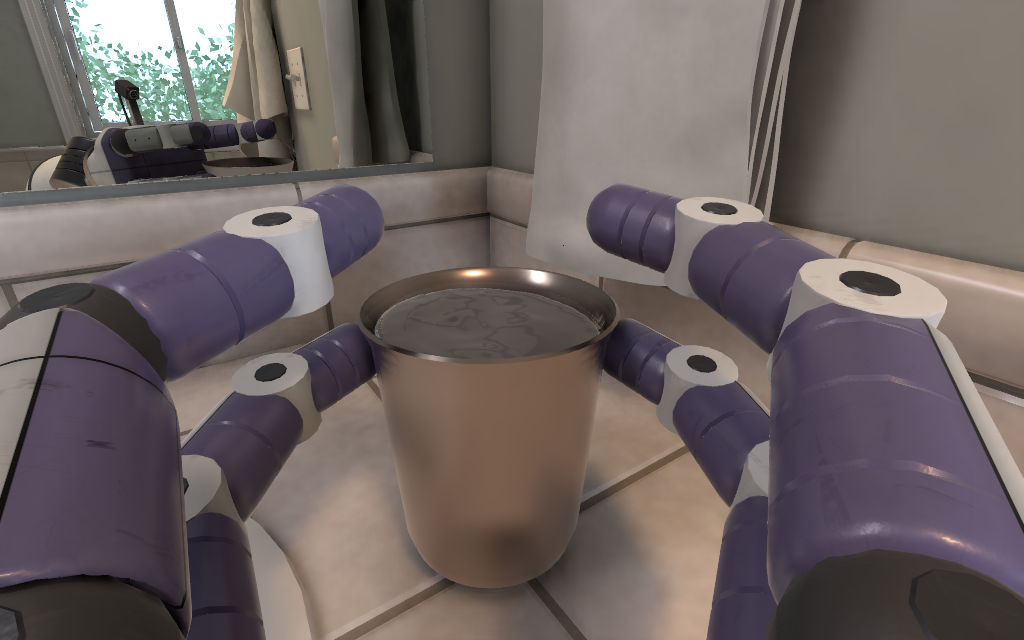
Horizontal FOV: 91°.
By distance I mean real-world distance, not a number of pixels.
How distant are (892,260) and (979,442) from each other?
8.34 inches

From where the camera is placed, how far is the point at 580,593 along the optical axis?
9.19 inches

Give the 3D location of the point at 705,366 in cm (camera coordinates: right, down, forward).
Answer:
(7.1, 1.7, 18.4)

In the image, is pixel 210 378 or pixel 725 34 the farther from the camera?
pixel 210 378

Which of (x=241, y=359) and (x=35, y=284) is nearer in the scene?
(x=35, y=284)

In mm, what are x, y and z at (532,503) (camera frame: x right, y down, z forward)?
(8, 73, 200)

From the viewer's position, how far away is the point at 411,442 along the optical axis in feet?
0.636

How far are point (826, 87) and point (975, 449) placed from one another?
254 millimetres

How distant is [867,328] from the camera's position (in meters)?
0.092

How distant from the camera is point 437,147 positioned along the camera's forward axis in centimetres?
49.1

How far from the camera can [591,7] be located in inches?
10.25

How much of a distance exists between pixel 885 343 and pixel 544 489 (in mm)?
138

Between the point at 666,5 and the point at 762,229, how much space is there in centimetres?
16.2

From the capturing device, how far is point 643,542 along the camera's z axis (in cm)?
26.0

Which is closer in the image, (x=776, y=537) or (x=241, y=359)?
(x=776, y=537)

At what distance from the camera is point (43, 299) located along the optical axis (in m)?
0.101

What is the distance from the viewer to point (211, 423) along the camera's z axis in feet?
0.515

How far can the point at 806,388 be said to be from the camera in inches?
3.42

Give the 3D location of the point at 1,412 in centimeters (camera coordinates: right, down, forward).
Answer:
(-7.2, 1.3, 7.1)

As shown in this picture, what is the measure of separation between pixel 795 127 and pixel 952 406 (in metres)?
0.249

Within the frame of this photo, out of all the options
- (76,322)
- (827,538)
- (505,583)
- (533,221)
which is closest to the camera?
(827,538)

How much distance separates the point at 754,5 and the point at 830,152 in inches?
3.64

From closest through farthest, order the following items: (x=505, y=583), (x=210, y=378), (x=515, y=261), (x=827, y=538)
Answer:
1. (x=827, y=538)
2. (x=505, y=583)
3. (x=210, y=378)
4. (x=515, y=261)
